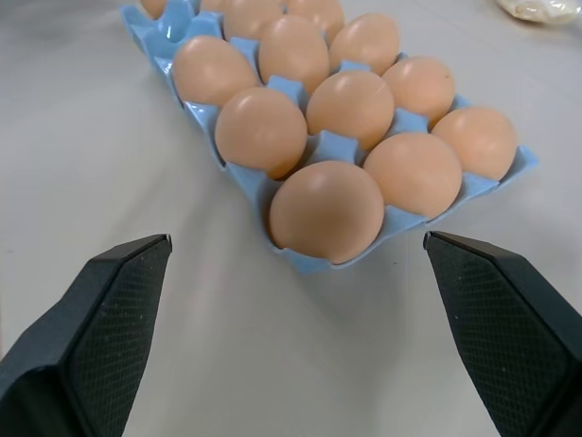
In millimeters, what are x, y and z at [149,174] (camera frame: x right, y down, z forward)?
(-72, -22, 187)

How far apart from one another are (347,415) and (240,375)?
0.038 meters

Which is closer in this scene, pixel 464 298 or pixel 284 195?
pixel 464 298

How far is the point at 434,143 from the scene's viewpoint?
15.1cm

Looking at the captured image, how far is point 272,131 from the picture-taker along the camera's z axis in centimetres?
14.6

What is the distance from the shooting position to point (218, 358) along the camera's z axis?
0.132 metres

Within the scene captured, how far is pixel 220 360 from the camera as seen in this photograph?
132 mm

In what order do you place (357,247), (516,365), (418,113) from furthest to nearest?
(418,113) > (357,247) > (516,365)

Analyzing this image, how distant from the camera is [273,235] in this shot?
5.43 inches

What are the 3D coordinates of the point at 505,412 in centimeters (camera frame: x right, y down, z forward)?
(4.0, 3.6, 7.0)

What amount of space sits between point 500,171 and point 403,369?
0.100 meters

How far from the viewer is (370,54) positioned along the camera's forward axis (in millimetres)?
218

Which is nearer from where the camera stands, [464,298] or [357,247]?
[464,298]

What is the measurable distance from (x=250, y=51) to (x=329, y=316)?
14.3 cm

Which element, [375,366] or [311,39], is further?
[311,39]

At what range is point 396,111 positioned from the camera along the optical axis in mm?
181

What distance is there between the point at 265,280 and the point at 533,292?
0.341 feet

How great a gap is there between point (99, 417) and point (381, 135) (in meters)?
0.152

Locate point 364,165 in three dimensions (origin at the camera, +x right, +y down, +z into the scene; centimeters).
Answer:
(3.1, -2.3, 16.0)

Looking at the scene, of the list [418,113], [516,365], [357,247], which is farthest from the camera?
[418,113]

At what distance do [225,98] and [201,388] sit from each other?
125 mm

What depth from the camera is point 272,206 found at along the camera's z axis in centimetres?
14.0

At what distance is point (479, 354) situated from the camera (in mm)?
78
